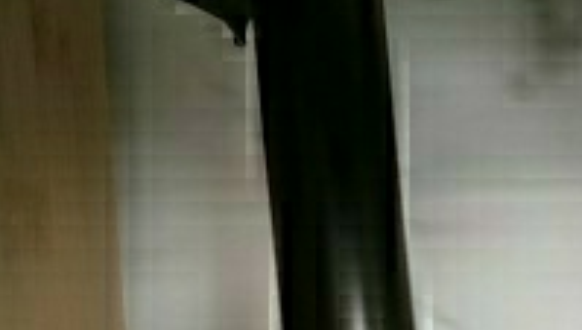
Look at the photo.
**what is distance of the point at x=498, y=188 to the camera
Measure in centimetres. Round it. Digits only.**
23

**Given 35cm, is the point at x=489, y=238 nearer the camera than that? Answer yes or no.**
yes

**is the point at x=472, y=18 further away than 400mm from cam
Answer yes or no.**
no

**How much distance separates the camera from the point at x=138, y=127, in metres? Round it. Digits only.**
0.23

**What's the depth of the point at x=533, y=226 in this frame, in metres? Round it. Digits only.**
0.23

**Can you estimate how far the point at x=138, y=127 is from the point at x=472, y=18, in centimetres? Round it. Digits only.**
9

